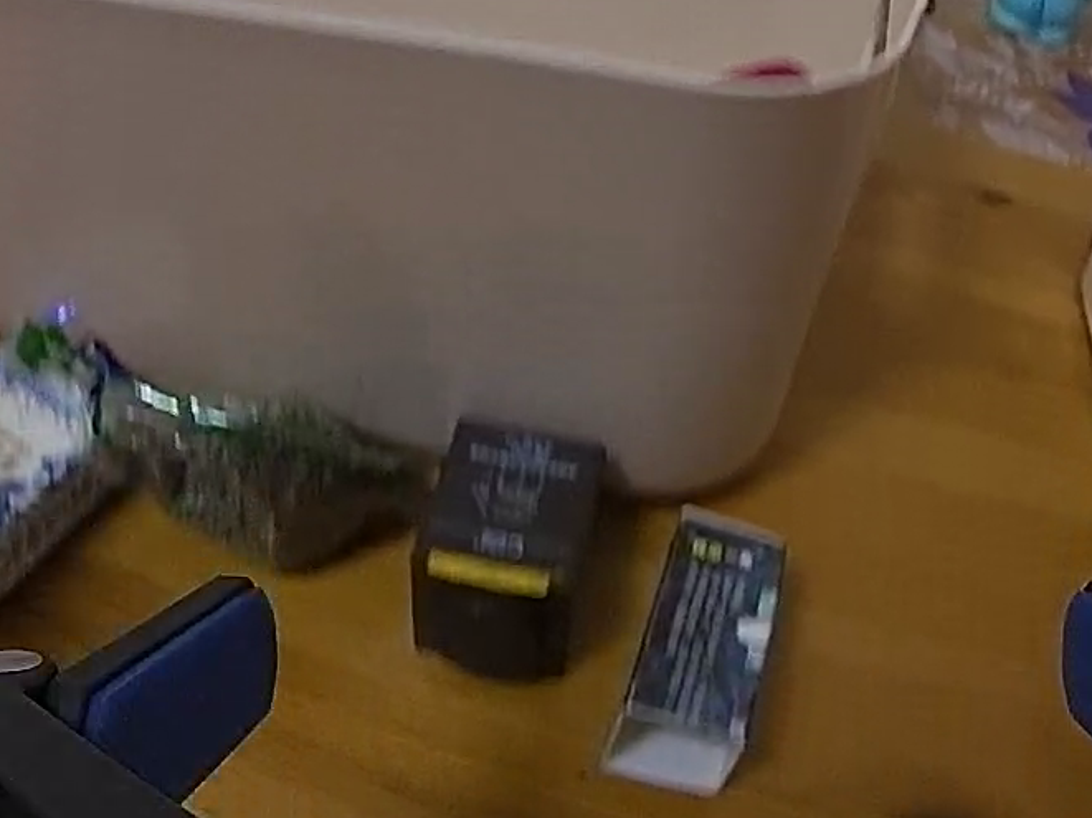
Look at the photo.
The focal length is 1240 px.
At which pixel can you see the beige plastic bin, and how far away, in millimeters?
(303,119), 214 mm
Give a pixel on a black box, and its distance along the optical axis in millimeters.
(509,524), 237 mm
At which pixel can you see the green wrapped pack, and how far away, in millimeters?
(270,450), 229 mm
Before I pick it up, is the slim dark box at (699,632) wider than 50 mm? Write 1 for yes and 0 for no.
0
